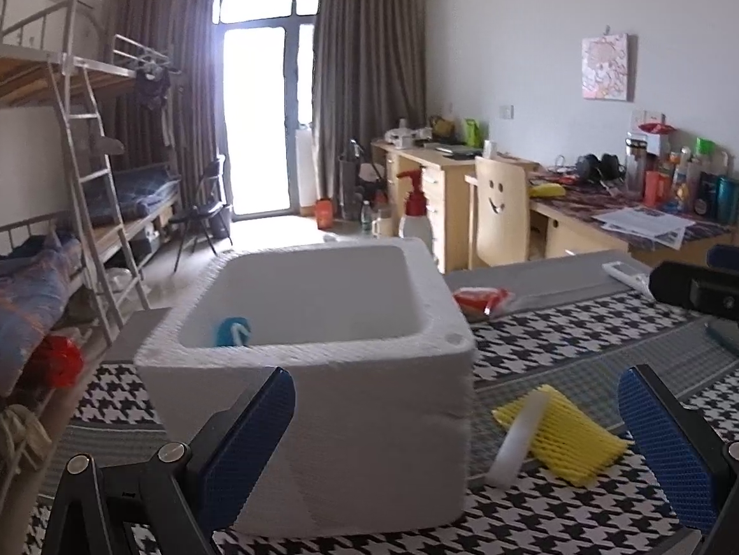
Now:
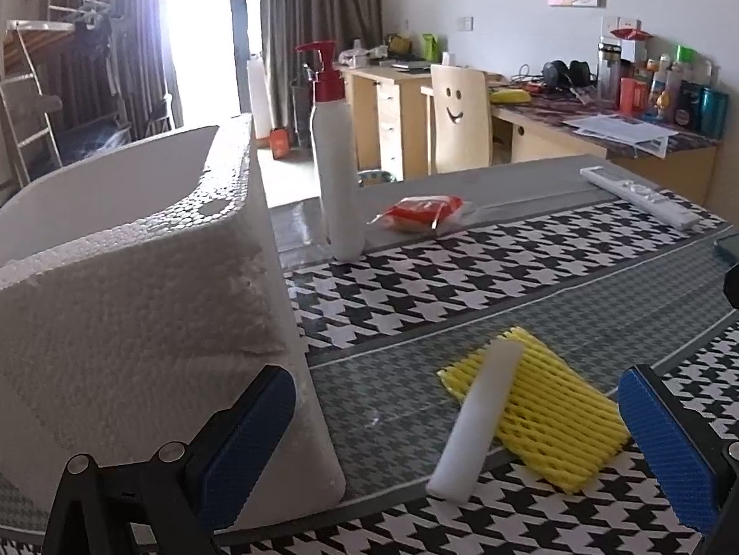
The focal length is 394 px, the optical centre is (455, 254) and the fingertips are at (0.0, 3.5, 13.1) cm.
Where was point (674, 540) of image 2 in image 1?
[647, 521]
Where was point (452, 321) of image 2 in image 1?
[500, 380]
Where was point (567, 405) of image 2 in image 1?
[578, 433]
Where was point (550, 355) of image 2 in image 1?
[568, 403]
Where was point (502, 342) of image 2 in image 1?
[536, 393]
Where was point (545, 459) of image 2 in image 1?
[561, 463]
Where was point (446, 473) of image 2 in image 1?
[496, 471]
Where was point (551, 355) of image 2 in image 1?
[569, 403]
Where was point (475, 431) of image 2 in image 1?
[516, 446]
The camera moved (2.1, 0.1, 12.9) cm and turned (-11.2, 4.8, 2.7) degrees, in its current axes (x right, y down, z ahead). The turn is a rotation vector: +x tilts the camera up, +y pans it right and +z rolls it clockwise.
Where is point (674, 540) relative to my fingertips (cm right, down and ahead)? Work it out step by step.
Same point in image 1: (647, 521)
Lens distortion: significant, but it mostly cancels in the depth
Without the rotation = (647, 521) rotated by (11.2, -4.8, -2.7) degrees = (600, 407)
Parallax in y = 407 - 540 = -133 px
Pixels from centre = 407 - 254 = 153 px
Depth = (focal length × move down - pixels from centre × move ahead) / parallax = (394 × 0.1 - 153 × 12.9) / (-133) = (39.4 - 1973.7) / (-133) = -1934.3 / (-133) = 14.5 cm
Right of the camera ≈ 11.9 cm
Down from the camera ≈ 15.4 cm
Offset = (right, down, depth) - fingertips = (11.9, 15.4, 14.5) - (0.0, 3.5, 13.1) = (11.9, 11.9, 1.4) cm
Would the fingertips close on that exact spot? no
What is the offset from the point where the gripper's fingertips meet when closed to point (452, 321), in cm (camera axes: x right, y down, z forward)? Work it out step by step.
Same point in image 1: (500, 380)
Lens distortion: too large to triangulate
Depth ≈ 29.4 cm
Right of the camera = (x - centre x) × depth / focal length = (452 - 455) × 29.4 / 394 = -0.2 cm
Down from the camera = (y - centre y) × depth / focal length = (321 - 254) × 29.4 / 394 = 5.0 cm
Offset = (right, down, depth) - fingertips = (-0.2, 5.0, 29.4) - (0.0, 3.5, 13.1) = (-0.2, 1.5, 16.3) cm
Would the fingertips close on that exact spot? no
